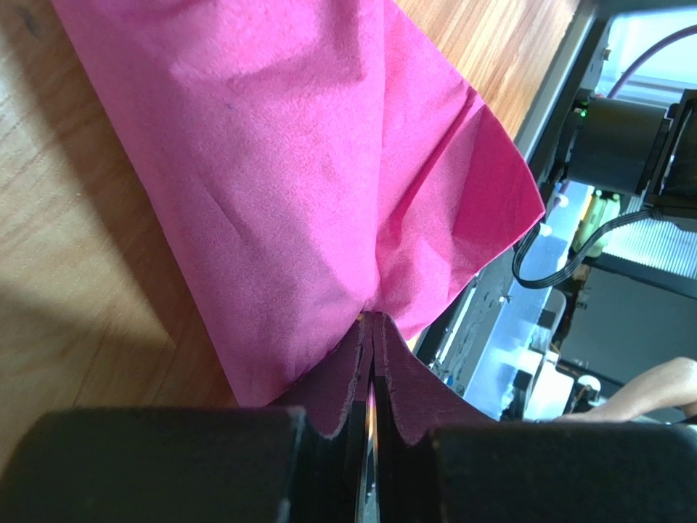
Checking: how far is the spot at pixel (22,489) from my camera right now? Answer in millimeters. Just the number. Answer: 31
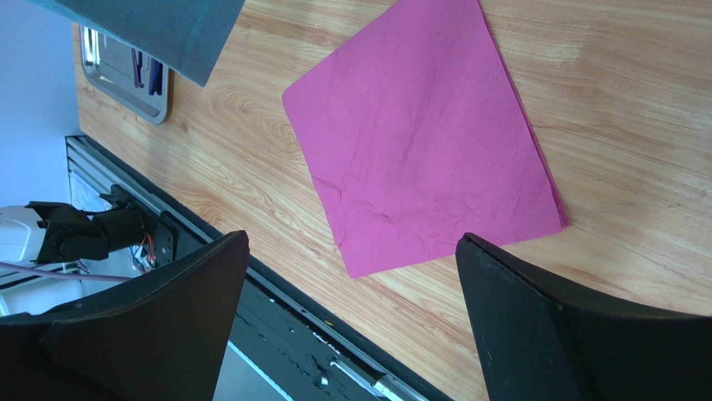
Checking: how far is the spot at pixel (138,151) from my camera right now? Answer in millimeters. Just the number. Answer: 570
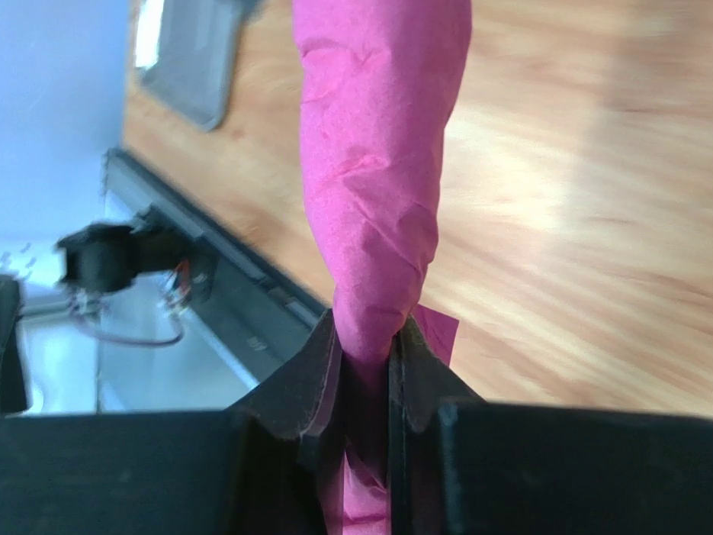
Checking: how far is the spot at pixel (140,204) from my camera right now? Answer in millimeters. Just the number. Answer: 793
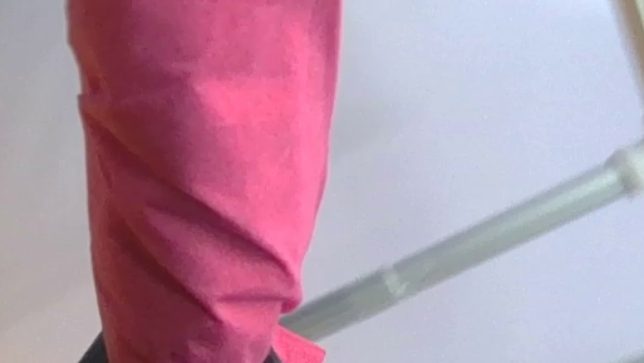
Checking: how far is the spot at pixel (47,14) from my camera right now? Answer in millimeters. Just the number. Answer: 625
